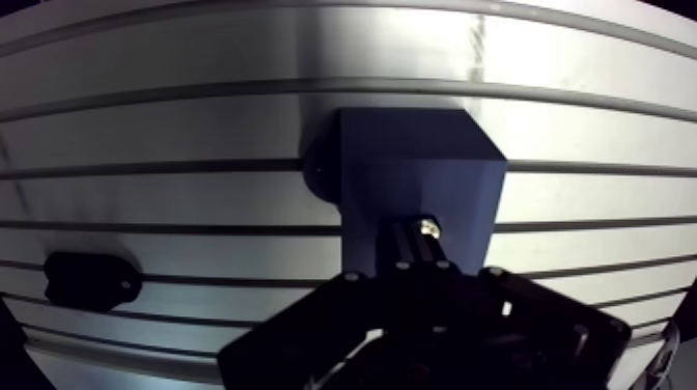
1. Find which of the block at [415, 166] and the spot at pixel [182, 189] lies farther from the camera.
spot at pixel [182, 189]
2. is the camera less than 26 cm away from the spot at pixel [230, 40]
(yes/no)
yes
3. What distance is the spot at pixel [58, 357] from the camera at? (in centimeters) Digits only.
35.7
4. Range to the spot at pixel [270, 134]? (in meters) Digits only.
0.234
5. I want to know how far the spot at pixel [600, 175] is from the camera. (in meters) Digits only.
0.245
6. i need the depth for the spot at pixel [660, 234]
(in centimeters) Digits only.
27.4
